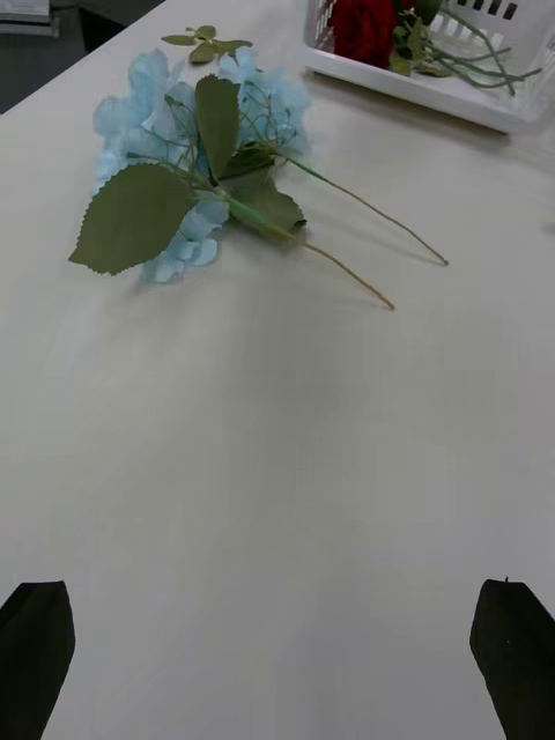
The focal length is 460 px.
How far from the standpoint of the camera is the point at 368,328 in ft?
1.310

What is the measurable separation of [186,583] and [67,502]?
92 millimetres

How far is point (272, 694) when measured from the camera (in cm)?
24.9

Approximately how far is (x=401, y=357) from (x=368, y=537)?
156 millimetres

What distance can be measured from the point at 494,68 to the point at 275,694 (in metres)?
0.877

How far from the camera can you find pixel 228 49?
630mm

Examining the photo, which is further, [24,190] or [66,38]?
[66,38]

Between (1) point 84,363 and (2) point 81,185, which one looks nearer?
(1) point 84,363

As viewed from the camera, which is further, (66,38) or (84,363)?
(66,38)

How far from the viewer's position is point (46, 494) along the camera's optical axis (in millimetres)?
288

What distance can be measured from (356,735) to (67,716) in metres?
0.154

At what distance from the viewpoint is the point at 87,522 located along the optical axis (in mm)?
283

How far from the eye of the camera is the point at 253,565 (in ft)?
0.928

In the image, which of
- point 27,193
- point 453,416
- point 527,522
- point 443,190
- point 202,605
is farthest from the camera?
point 443,190

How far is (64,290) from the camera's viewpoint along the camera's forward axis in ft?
1.229

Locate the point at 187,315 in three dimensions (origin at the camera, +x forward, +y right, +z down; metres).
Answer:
(0.380, -0.073, -0.046)

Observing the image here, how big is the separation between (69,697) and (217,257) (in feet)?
1.105

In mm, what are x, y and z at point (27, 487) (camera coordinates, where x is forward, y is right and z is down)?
(289, -159, 75)

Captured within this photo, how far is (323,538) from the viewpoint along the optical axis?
298 millimetres

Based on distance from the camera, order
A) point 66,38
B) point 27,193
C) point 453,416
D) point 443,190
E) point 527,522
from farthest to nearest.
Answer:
point 66,38 > point 443,190 > point 27,193 > point 453,416 > point 527,522

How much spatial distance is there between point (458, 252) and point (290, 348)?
0.230m

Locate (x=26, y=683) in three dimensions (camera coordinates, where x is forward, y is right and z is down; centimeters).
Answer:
(8.2, -4.5, 5.7)

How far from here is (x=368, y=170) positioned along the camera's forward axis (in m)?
0.529
